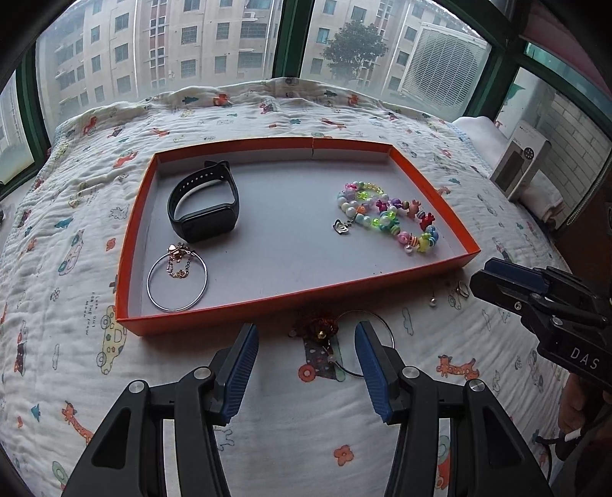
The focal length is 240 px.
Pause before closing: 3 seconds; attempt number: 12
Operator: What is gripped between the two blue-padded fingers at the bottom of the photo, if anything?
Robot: Nothing
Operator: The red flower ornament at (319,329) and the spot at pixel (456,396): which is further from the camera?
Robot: red flower ornament at (319,329)
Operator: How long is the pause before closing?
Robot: 3 seconds
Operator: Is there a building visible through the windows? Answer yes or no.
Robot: Yes
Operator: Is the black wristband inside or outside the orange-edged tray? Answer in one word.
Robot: Inside
